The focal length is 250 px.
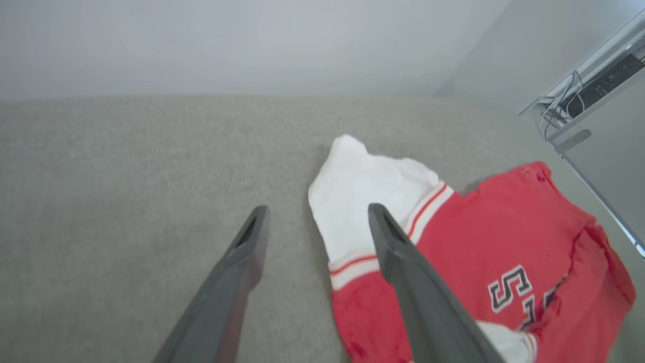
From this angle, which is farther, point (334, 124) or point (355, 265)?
point (334, 124)

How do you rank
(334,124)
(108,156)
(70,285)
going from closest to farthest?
(70,285) < (108,156) < (334,124)

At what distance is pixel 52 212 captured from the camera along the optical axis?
0.583 ft

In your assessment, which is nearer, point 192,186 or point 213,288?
point 213,288

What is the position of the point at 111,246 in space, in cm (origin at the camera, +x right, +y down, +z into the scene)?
(-15.1, 5.3, 17.4)

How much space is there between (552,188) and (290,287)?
435mm

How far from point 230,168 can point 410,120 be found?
0.274 meters

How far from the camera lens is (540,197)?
1.159ft

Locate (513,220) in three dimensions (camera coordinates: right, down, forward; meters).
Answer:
(0.238, 0.059, 0.303)

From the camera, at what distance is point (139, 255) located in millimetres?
175

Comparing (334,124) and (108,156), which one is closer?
(108,156)

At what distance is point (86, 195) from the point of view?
0.192 m

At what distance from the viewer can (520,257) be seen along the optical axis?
266mm

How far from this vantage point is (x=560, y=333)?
225mm

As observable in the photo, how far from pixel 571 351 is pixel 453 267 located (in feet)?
0.446

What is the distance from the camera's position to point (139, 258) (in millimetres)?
174

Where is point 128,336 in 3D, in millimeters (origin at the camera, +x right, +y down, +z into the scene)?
(-119, 101, 147)

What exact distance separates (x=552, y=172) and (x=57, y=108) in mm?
693

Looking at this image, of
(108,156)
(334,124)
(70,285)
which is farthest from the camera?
(334,124)

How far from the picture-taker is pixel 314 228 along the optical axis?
222 mm

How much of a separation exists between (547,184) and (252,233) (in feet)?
1.569

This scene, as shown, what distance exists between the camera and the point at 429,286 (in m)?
0.067

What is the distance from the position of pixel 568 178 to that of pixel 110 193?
0.663m
